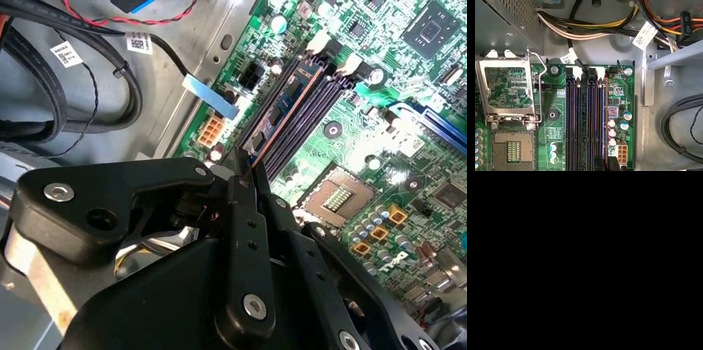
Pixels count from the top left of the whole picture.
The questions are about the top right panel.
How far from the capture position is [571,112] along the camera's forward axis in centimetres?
19.4

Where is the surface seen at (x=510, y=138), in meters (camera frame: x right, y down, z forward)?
(-0.076, 0.052, 0.194)

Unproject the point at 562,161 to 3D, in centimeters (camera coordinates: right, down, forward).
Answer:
(-2.7, 7.6, 19.7)

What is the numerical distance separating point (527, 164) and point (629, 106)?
0.12 m

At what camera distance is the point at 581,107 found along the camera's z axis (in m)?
0.19

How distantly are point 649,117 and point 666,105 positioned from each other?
23 mm

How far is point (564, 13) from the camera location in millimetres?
211

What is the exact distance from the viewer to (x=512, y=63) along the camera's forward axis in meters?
0.17

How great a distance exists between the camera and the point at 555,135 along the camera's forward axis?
197mm

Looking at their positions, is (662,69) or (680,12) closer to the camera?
(680,12)

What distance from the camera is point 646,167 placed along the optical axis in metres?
0.21

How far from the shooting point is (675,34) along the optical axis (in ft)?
0.60

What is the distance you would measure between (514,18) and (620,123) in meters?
0.13

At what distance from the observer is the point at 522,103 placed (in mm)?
196

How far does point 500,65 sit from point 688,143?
0.20 m

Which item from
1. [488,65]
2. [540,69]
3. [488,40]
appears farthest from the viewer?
[540,69]

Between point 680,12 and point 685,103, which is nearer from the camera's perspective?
point 680,12
